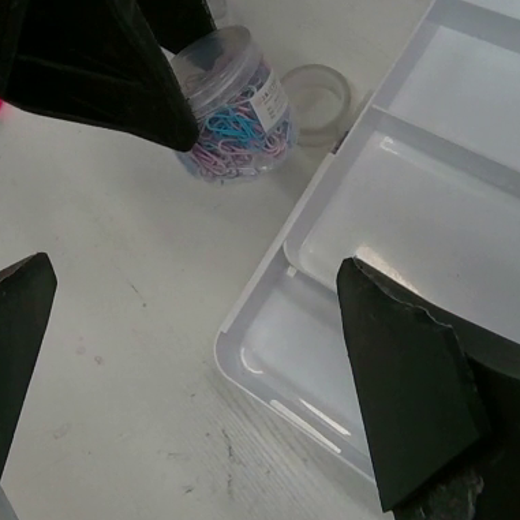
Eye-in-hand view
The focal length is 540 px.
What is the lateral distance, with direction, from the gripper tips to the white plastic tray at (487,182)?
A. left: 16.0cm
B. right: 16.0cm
B
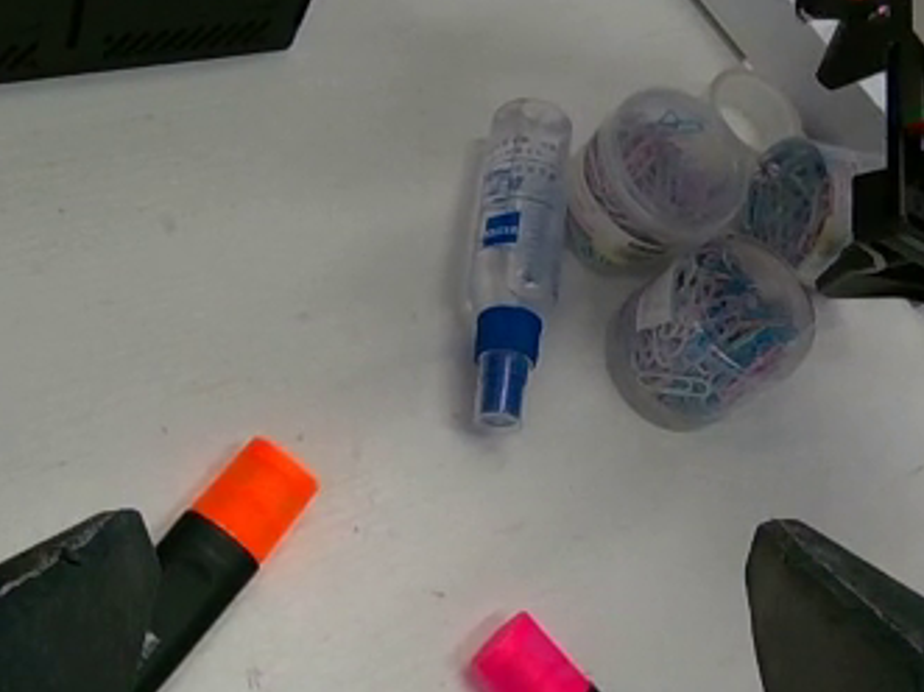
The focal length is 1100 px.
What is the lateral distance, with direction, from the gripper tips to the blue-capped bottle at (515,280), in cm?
Right: 1.5cm.
